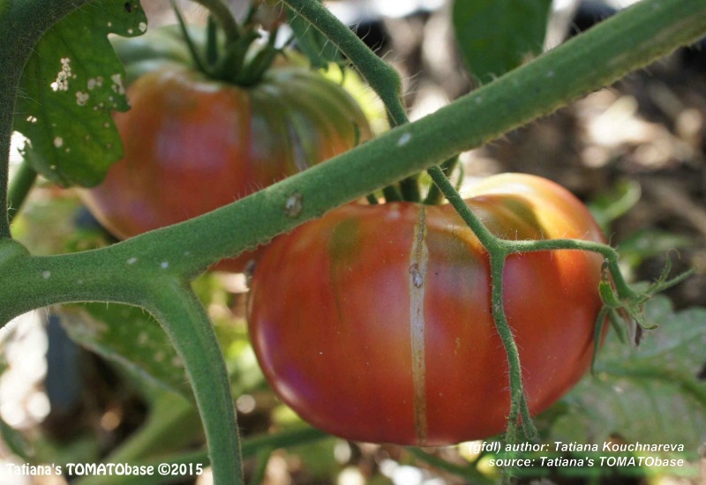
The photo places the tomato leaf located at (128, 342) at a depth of 402 millimetres.
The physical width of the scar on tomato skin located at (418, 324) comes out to 4 millimetres.
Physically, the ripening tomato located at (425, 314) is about 93 millimetres in length.
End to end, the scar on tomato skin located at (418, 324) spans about 61 millimetres.
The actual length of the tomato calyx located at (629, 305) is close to 33 millimetres.
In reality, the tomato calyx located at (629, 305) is 20 millimetres wide.
